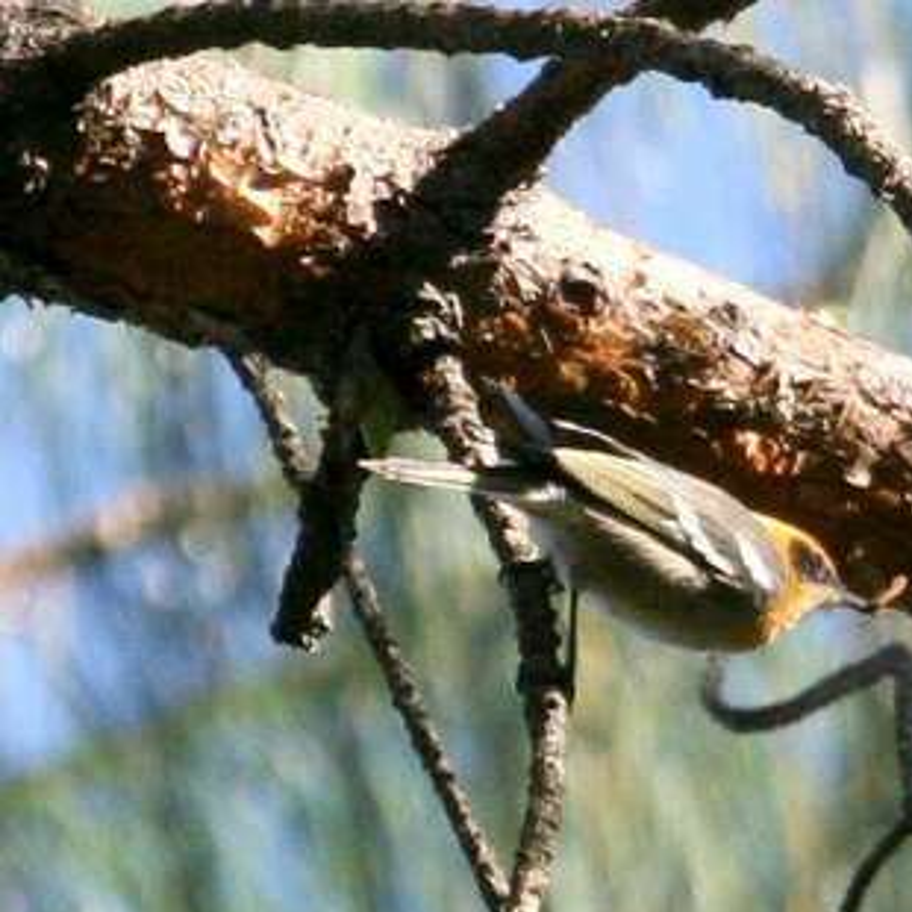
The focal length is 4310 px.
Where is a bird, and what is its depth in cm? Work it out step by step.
Position in the image: (645, 533)
Edge pixels: (363, 463), (875, 610)
Apparent size = √((875 − 363)² + (610 − 463)²) = 533 px
Real size ≈ 12.9 cm
Depth = focal length × real size ÷ apparent size = 4310 × 12.9 ÷ 533 = 104.3 cm
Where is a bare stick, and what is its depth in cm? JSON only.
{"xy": [410, 701], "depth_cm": 82.4}
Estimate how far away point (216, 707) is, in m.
1.235
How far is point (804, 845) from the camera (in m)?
1.237
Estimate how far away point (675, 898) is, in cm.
126.0
